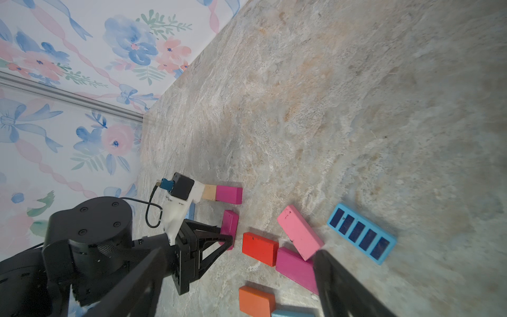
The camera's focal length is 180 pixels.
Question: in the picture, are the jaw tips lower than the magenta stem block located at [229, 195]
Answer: Yes.

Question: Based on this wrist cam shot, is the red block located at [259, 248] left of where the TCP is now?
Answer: No.

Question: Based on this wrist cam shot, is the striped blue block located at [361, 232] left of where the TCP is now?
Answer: No.

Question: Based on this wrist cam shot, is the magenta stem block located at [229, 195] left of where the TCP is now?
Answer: Yes.

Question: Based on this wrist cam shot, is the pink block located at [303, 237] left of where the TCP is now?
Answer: No.

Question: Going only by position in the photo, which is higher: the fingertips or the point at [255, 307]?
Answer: The fingertips.

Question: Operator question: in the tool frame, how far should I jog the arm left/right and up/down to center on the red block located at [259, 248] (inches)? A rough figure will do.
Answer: 1 in to the right, 6 in down.

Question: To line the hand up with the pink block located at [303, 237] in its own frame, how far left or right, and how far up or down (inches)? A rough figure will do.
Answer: 3 in to the right, 4 in down.

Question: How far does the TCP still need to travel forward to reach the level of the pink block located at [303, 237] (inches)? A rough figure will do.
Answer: Around 4 in.

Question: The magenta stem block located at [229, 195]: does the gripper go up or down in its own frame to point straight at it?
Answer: Down.

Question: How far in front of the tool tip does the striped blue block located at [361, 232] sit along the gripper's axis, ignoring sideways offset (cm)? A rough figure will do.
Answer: Around 7 cm.

